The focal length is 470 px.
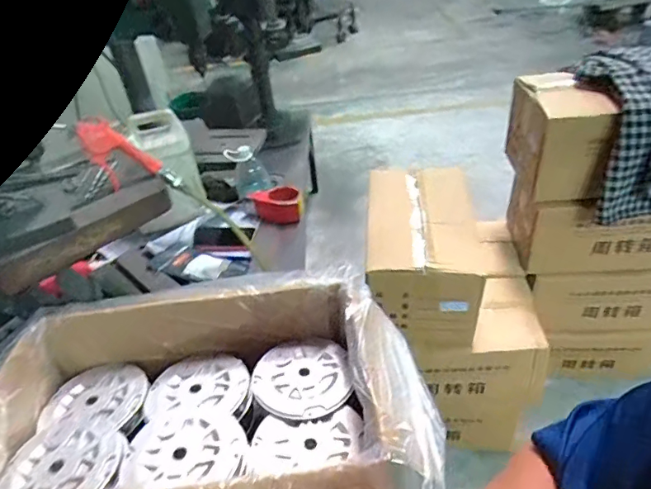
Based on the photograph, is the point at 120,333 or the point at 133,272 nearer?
the point at 120,333

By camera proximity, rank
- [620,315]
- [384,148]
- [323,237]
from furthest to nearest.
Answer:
[384,148] → [323,237] → [620,315]

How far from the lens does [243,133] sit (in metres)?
1.548

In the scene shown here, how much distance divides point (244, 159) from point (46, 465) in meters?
0.904

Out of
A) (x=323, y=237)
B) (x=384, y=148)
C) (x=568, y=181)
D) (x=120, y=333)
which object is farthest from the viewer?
(x=384, y=148)

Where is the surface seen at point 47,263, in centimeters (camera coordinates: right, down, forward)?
(-37.4, 2.6, 62.7)

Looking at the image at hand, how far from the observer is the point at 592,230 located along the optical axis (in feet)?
3.598

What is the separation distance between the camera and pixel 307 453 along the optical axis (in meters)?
0.537

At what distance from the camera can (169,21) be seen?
4.257ft

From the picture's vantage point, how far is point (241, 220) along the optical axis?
3.757ft

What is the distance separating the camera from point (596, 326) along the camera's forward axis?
1287 mm

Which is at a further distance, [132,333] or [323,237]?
[323,237]

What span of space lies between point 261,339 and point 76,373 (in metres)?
0.270

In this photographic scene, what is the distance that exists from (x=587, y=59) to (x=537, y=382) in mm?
725

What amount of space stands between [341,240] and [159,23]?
1.177 m

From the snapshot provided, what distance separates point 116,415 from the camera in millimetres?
587

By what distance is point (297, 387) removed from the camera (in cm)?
60.6

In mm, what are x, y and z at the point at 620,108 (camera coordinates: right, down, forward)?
(588, -270, 928)

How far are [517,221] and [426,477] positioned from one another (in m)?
0.932

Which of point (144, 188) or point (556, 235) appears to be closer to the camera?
point (144, 188)

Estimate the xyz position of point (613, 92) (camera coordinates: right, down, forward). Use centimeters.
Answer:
(56.4, -29.8, 91.4)

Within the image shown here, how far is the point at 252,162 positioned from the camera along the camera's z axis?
1.314m

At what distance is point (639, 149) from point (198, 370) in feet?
3.038
